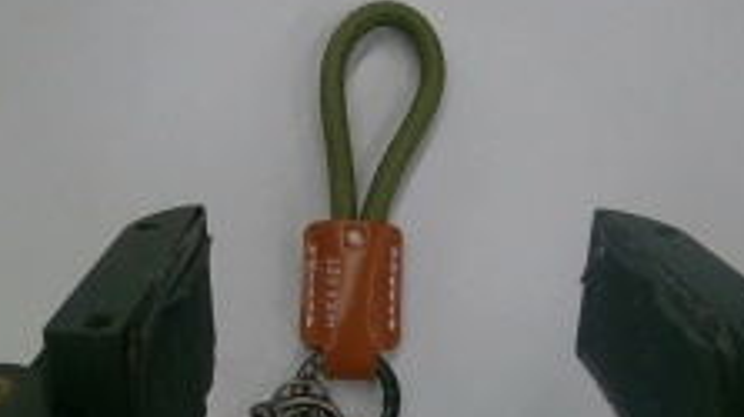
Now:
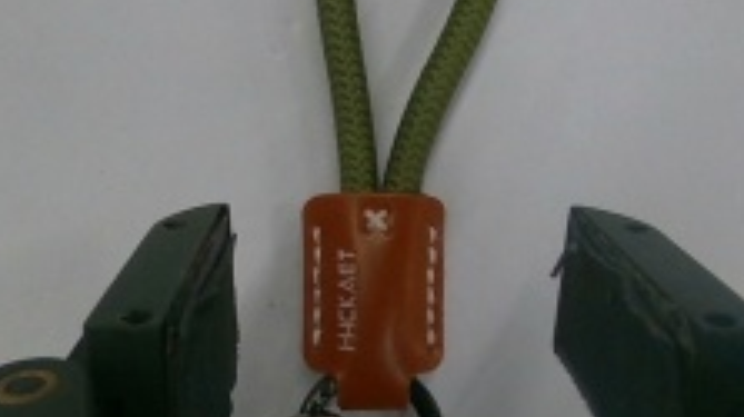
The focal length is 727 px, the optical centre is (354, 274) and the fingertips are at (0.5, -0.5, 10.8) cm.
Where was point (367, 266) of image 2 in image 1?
[349, 270]
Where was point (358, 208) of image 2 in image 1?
[343, 230]
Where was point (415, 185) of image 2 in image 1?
[382, 217]
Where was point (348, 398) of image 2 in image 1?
[331, 368]
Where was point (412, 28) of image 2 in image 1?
[382, 123]
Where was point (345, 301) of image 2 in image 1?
[331, 293]
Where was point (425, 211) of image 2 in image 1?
[389, 236]
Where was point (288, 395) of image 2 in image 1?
[287, 361]
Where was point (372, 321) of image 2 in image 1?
[351, 310]
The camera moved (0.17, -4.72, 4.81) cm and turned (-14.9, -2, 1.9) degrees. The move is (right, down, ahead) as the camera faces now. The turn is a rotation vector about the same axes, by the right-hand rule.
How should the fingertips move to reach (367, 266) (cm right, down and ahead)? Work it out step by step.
Same point in image 1: (349, 270)
Lens distortion: small
With the camera's turn undone = (349, 270) rotated by (14.9, 2, -1.9) degrees = (371, 76)
Parallax in y = 76 - 266 = -190 px
Pixels from centre = 76 - 274 = -198 px
Depth = (focal length · move down - pixels from centre · move ahead) / parallax = (727 · (-4.72) - (-198) · 4.81) / (-190) = (-3431.44 - (-952.38)) / (-190) = -2479.06 / (-190) = 13.0 cm
Right of the camera = (x - centre x) · depth / focal length = (367 - 354) · 13.0 / 727 = 0.2 cm
Down from the camera = (y - centre y) · depth / focal length = (266 - 274) · 13.0 / 727 = -0.1 cm
From the fingertips = (right, down, depth) - fingertips = (0.2, -0.1, 13.0) - (0.5, -0.5, 10.8) = (-0.3, 0.4, 2.2) cm
Is that point where the fingertips would close? no
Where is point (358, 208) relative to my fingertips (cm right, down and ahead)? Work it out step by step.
Same point in image 1: (343, 230)
Lens distortion: small
With the camera's turn undone = (343, 230) rotated by (14.9, 2, -1.9) degrees = (364, 33)
Parallax in y = 33 - 208 = -175 px
Pixels from centre = 33 - 274 = -241 px
Depth = (focal length · move down - pixels from centre · move ahead) / parallax = (727 · (-4.72) - (-241) · 4.81) / (-175) = (-3431.44 - (-1159.21)) / (-175) = -2272.23 / (-175) = 13.0 cm
Right of the camera = (x - centre x) · depth / focal length = (358 - 354) · 13.0 / 727 = 0.1 cm
Down from the camera = (y - centre y) · depth / focal length = (208 - 274) · 13.0 / 727 = -1.2 cm
From the fingertips = (right, down, depth) - fingertips = (0.1, -1.2, 13.0) - (0.5, -0.5, 10.8) = (-0.4, -0.7, 2.2) cm
Is that point where the fingertips would close? no
